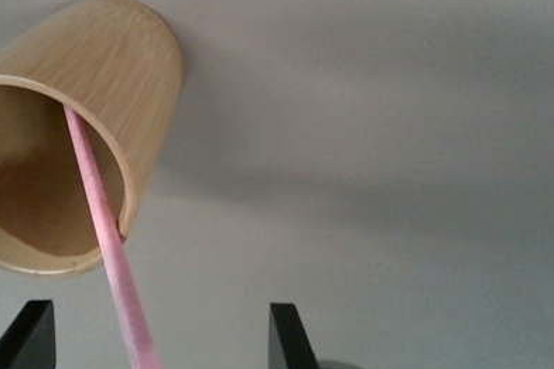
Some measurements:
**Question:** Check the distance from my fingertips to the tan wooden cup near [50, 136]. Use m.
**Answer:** 0.133 m

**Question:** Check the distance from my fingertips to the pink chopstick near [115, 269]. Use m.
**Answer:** 0.029 m

